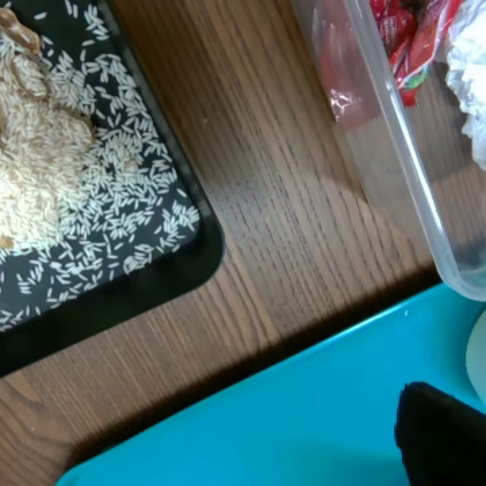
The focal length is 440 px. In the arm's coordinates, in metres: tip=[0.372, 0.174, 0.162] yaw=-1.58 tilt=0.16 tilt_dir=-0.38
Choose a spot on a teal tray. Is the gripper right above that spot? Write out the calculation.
Teal tray: pixel (294, 429)
Spot straight below the gripper: (172, 215)
Error right in the image ≈ 0.084 m
Error up in the image ≈ -0.153 m
Image right, in the arm's axes = (cos(yaw), sin(yaw)) = (cos(-1.58), sin(-1.58)) = (-0.009, -1.000)
Image up, in the arm's axes = (-sin(yaw), cos(yaw)) = (1.000, -0.009)
Move = error right × image right + error up × image up = 0.084 × (-0.009, -1.000) + (-0.153) × (1.000, -0.009) = (-0.154, -0.083) m
Goal = tip + move = (0.372, 0.174) + (-0.154, -0.083) = (0.218, 0.091) m
Distance to move = √((-0.154)² + (-0.083)²) = 0.175 m
Lined up (within 0.02 m)? 0.175 ≥ 0.02, so no
